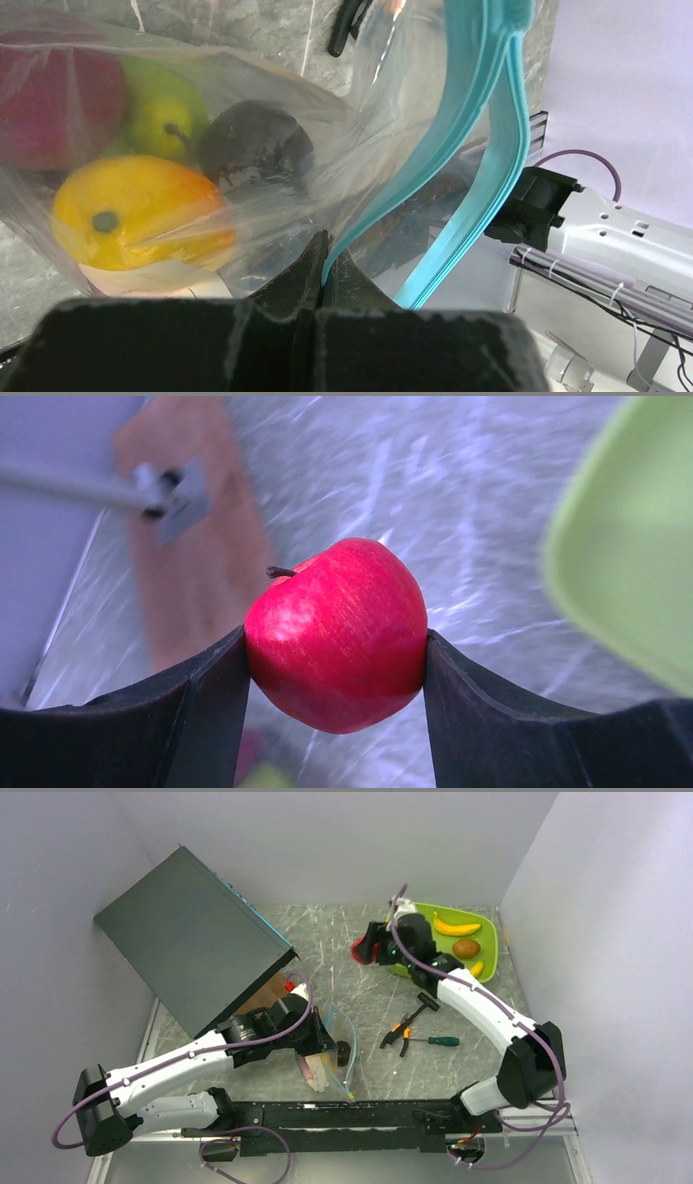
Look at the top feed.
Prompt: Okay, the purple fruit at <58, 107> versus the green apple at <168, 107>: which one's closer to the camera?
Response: the purple fruit

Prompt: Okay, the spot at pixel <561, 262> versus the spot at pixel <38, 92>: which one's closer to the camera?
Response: the spot at pixel <38, 92>

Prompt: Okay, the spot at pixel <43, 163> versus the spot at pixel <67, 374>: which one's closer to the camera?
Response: the spot at pixel <67, 374>

